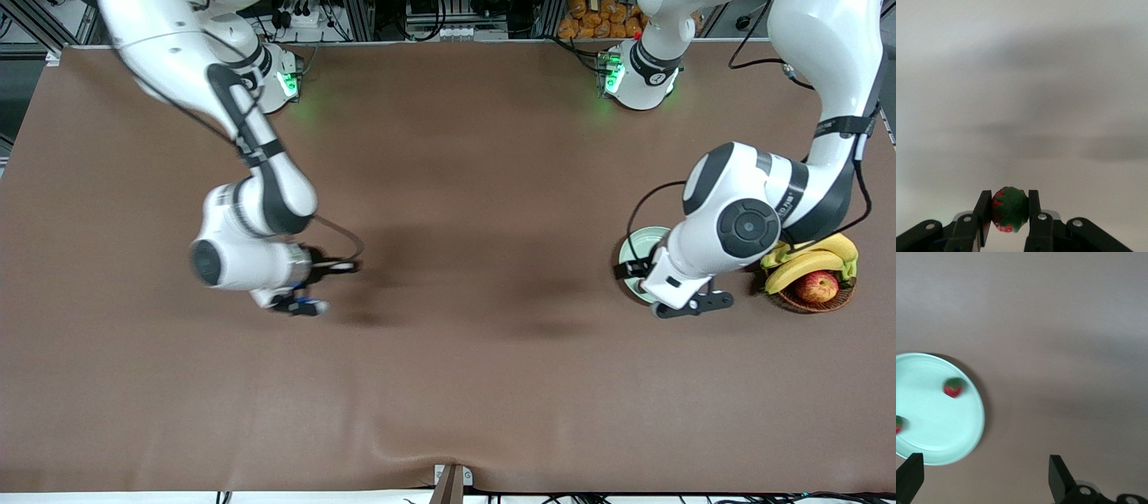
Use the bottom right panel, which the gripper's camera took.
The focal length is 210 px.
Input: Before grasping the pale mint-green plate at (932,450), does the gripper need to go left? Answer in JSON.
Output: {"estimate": true}
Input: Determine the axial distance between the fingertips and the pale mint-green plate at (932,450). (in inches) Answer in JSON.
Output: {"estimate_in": 8.5}
